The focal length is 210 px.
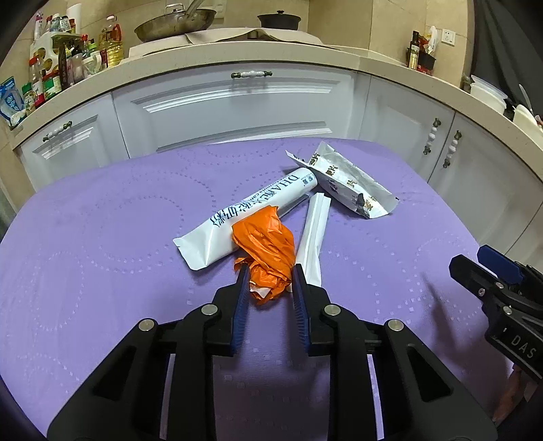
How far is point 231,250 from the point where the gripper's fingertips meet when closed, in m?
0.037

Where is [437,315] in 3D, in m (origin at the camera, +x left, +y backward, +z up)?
(-0.132, -0.116, -0.077)

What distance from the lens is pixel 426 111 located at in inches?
16.89

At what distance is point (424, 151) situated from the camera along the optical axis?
1.562 ft

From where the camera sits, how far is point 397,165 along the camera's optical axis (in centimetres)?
27.9

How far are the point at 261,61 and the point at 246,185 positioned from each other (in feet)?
1.591

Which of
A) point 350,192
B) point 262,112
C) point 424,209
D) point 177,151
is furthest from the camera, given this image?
point 262,112

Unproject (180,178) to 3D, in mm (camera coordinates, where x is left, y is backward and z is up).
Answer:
(112, -234, 50)

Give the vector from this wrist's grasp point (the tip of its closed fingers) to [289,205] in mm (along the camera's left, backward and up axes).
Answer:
(-15, -49, 47)

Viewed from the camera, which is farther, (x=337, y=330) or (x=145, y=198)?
(x=145, y=198)

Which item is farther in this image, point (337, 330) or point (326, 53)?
point (326, 53)

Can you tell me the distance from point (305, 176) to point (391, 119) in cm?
61.3

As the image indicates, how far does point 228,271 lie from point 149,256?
0.239 ft

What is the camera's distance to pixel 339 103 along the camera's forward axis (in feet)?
2.232

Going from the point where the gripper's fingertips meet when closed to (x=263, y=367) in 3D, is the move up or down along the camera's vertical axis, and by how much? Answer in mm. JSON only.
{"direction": "down", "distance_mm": 53}

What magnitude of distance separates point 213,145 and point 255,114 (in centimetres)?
37.2

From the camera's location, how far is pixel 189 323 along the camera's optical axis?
6.9cm

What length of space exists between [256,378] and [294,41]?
0.765 meters

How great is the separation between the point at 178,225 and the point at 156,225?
0.076ft

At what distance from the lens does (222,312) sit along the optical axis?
0.080 m

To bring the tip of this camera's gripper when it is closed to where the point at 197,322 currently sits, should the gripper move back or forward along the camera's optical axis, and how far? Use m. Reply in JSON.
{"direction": "back", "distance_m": 0.060}

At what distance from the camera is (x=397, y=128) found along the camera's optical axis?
55.7 centimetres

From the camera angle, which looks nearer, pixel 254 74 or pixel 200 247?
pixel 200 247

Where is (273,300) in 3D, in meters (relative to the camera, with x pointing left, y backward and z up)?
(0.000, -0.135, -0.054)

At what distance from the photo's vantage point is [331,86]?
0.616 metres

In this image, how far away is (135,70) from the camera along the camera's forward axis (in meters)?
0.338

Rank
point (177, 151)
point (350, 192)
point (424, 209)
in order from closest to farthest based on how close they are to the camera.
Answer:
1. point (350, 192)
2. point (424, 209)
3. point (177, 151)
